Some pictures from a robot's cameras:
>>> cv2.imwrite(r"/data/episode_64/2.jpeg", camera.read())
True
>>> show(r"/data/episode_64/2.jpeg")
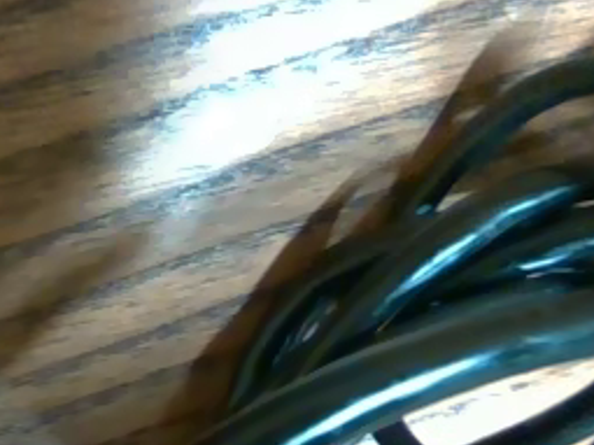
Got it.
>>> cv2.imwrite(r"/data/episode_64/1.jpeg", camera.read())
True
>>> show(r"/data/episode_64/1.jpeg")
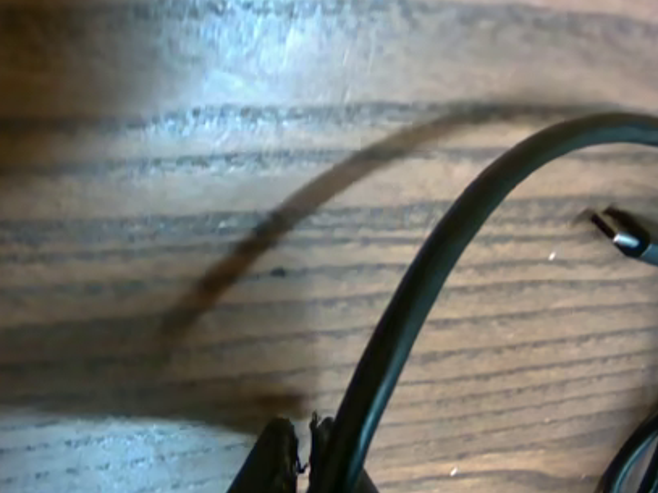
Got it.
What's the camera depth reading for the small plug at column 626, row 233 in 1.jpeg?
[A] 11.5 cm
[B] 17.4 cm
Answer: [A]
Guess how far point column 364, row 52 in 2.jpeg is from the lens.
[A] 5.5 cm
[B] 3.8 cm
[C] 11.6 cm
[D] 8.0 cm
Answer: [D]
